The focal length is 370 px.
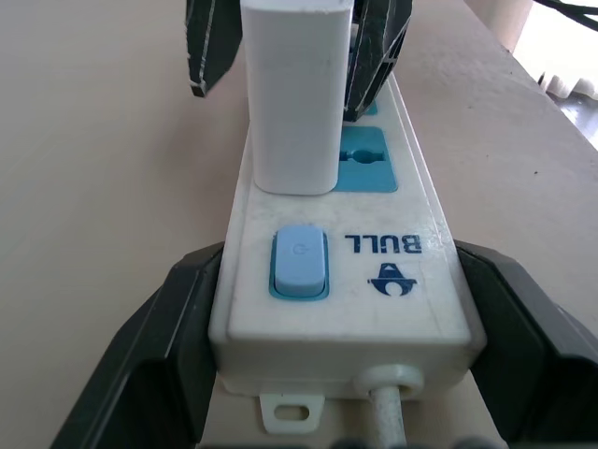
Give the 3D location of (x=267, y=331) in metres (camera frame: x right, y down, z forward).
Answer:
(-0.006, 0.021, 0.073)

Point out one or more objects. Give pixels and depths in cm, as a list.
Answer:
- power strip (336, 270): 8.5 cm
- blue switch (299, 264): 8.2 cm

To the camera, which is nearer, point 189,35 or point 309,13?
point 309,13

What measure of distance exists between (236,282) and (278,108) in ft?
0.134

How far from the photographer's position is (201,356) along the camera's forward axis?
0.072 metres

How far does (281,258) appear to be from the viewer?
0.083 m

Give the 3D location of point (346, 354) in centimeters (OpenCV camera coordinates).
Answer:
(1.0, 2.7, 7.6)

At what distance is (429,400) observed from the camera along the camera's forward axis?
0.097 metres

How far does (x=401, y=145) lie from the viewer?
0.122 meters

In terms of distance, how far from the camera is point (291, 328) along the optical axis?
7.4 cm

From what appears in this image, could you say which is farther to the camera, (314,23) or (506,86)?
(506,86)

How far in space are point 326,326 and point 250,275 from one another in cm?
2.0

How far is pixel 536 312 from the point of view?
0.213ft

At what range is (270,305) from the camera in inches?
3.06

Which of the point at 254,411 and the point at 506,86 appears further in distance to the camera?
the point at 506,86

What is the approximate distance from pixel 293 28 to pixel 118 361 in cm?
7.0

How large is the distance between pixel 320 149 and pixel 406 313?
0.045 metres

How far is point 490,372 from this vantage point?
0.243ft
